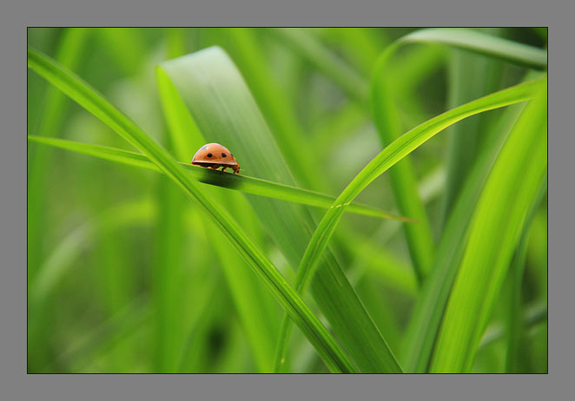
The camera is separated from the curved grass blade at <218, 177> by 3.8 inches.
